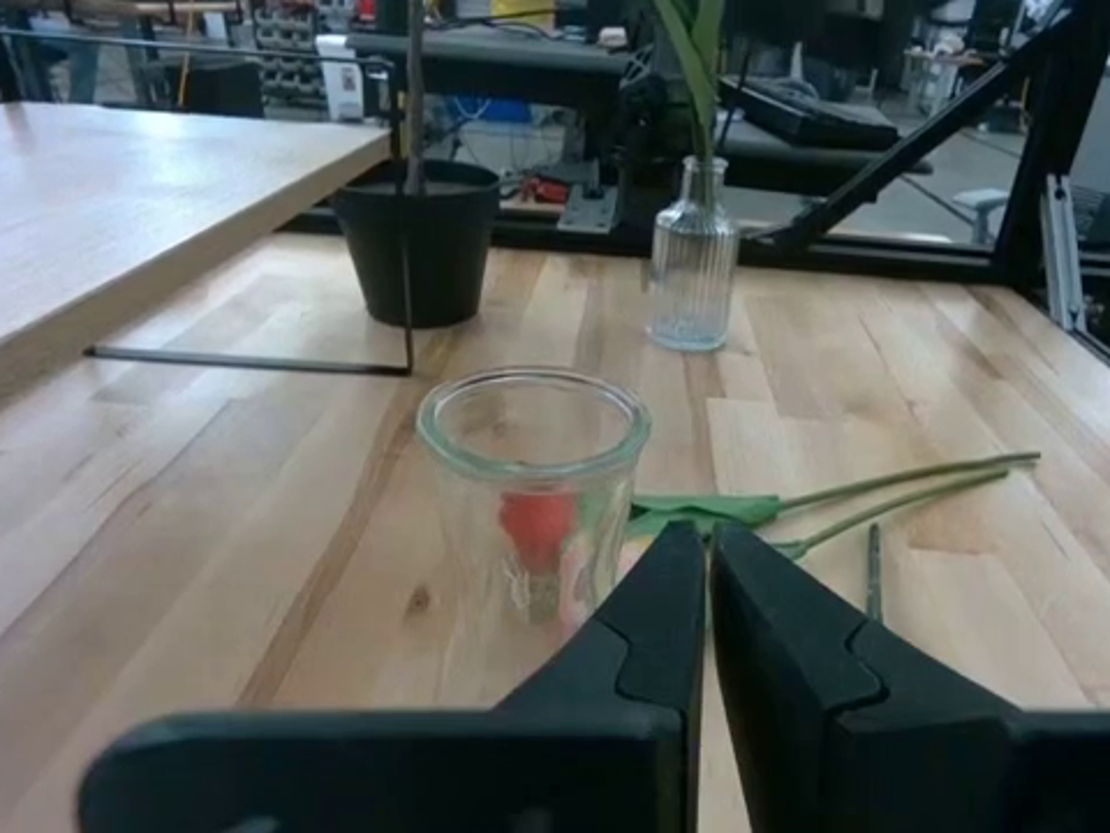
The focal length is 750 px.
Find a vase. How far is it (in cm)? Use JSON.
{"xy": [697, 234], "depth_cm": 49.2}
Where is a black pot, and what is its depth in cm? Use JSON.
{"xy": [445, 220], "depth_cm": 49.6}
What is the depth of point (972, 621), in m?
0.311
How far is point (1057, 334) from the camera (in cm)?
61.7
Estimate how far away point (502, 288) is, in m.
0.602
